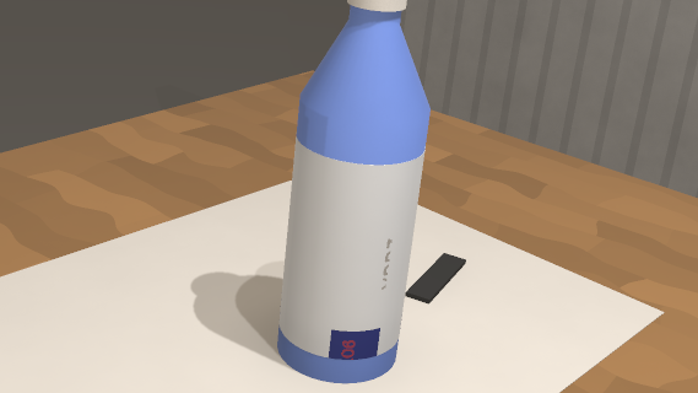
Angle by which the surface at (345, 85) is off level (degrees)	63
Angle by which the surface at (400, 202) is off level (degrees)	90
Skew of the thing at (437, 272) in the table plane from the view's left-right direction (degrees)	64
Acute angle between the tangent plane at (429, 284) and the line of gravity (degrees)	90
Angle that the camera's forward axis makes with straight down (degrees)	66
